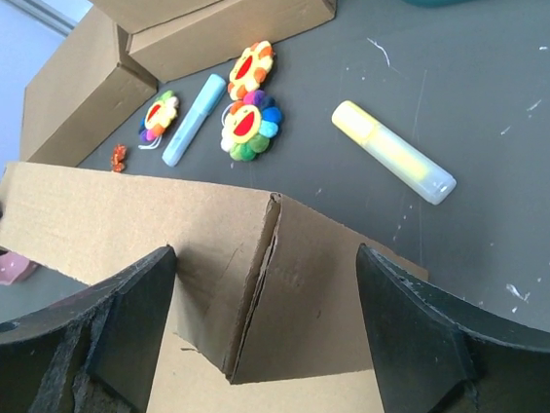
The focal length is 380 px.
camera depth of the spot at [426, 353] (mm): 85
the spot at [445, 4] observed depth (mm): 299
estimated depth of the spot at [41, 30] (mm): 757
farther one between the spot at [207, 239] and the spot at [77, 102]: spot at [77, 102]
